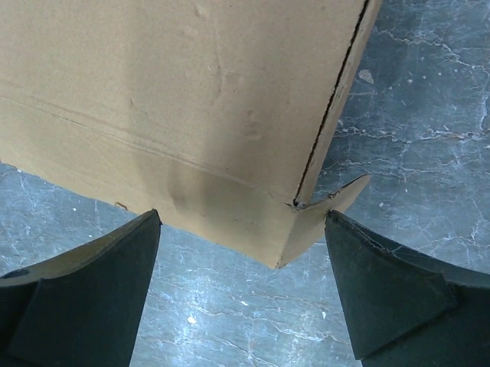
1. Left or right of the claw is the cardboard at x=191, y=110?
left
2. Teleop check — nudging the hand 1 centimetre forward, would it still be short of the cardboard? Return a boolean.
true
